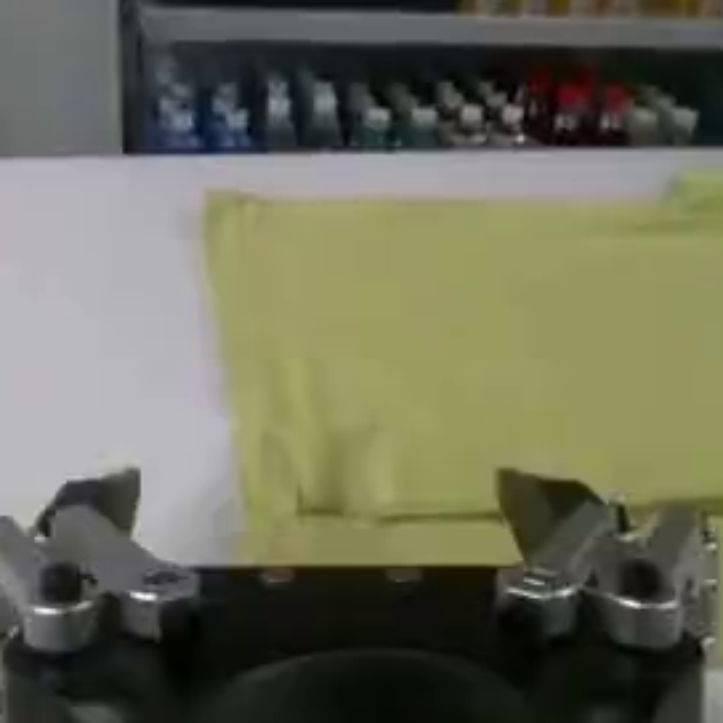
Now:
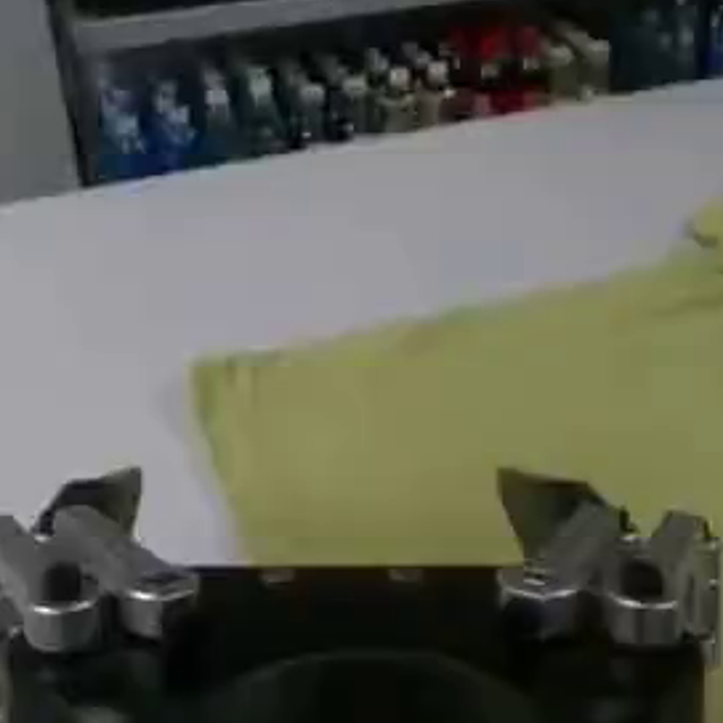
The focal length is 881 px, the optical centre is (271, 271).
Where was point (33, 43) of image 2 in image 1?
[101, 30]
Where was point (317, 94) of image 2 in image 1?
[382, 119]
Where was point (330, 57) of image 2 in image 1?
[402, 84]
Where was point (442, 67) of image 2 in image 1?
[517, 112]
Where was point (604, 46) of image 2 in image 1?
[692, 114]
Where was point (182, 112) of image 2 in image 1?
[240, 117]
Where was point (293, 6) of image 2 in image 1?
[372, 23]
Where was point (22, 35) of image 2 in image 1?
[92, 20]
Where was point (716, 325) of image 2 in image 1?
out of view
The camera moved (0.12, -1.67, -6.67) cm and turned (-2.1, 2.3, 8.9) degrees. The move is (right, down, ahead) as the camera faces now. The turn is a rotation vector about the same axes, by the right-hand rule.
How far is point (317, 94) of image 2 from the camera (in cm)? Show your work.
Same point in image 1: (382, 119)
Lens distortion: small
Without the rotation = (382, 119) rotated by (2.1, -2.3, -8.9) degrees = (320, 74)
Shift in y = 74 − 94 = -20 px
Pixels from centre = 74 − 271 = -197 px
Depth = (focal length × move down − pixels from centre × move ahead) / shift = (881 × (-1.67) − (-197) × (-6.67)) / (-20) = (-1471.27 − 1313.99) / (-20) = -2785.26 / (-20) = 139.3 cm
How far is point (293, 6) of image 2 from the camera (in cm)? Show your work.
Same point in image 1: (372, 23)
Lens distortion: small
Without the rotation = (372, 23) rotated by (2.1, -2.3, -8.9) degrees = (295, -21)
Shift in y = -21 − 6 = -27 px
Pixels from centre = -21 − 271 = -292 px
Depth = (focal length × move down − pixels from centre × move ahead) / shift = (881 × (-1.67) − (-292) × (-6.67)) / (-27) = (-1471.27 − 1947.64) / (-27) = -3418.91 / (-27) = 126.6 cm
